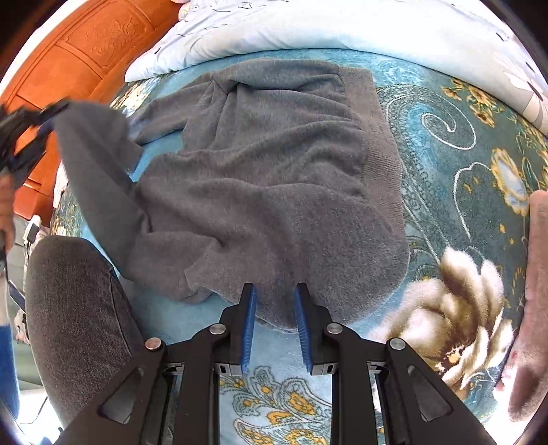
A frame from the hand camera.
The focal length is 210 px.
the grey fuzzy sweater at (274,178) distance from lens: 0.18 m.
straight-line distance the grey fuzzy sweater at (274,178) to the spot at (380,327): 0.15 m.
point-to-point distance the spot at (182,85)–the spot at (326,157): 0.41 m.
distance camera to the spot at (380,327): 0.13 m.
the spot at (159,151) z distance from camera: 0.29 m.
